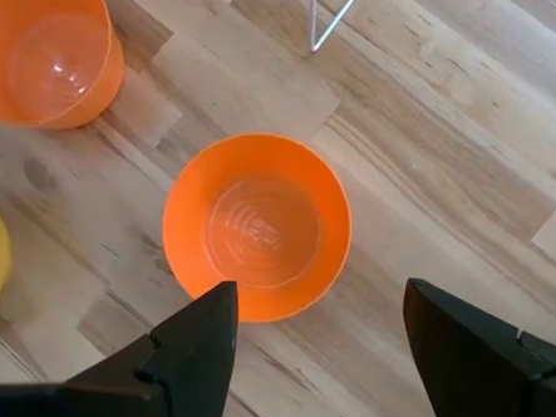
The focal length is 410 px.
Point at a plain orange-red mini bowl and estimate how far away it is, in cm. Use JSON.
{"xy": [256, 219], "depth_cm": 30.0}
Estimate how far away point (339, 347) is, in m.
0.294
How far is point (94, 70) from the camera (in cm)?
31.7
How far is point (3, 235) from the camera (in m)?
0.280
